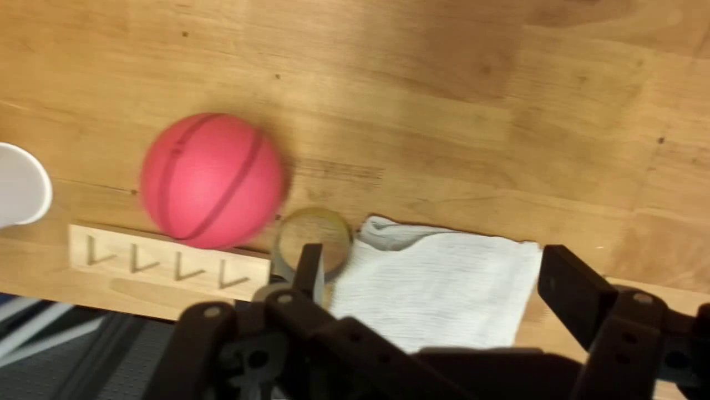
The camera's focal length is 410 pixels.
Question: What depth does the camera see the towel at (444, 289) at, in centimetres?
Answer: 44.7 cm

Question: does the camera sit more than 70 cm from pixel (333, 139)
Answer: no

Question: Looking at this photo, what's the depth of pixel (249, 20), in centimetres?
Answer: 37.2 cm

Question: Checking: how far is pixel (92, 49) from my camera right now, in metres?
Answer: 0.382 m

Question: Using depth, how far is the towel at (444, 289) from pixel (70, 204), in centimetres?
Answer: 40.9 cm

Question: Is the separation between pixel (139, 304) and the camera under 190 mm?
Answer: no

